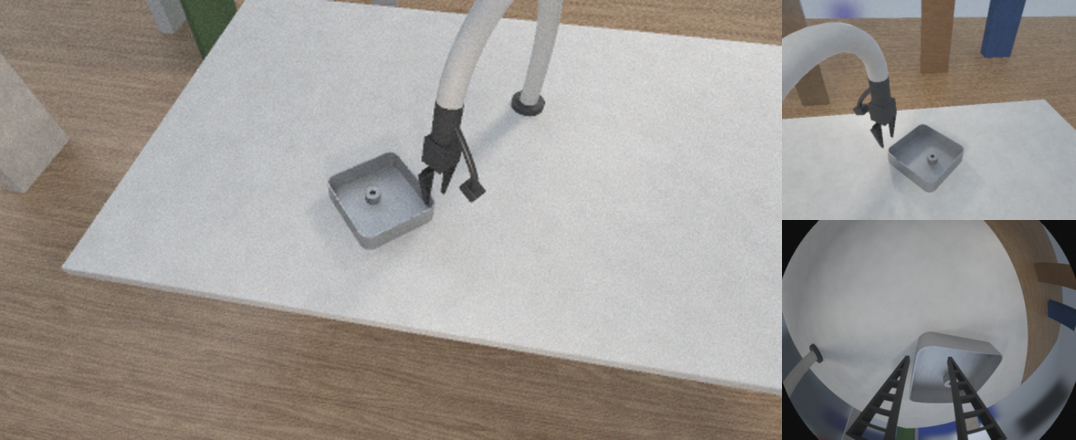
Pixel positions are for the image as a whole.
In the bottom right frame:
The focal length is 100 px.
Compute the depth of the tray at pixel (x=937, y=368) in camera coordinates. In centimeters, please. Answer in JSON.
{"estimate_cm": 21.9}
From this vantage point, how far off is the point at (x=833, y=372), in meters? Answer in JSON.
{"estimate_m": 0.241}
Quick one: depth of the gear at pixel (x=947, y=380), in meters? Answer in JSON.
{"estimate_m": 0.210}
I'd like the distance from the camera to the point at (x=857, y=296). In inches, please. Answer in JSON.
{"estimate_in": 5.8}
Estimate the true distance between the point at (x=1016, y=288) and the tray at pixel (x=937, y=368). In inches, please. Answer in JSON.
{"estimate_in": 10.9}
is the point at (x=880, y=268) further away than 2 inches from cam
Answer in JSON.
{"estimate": true}
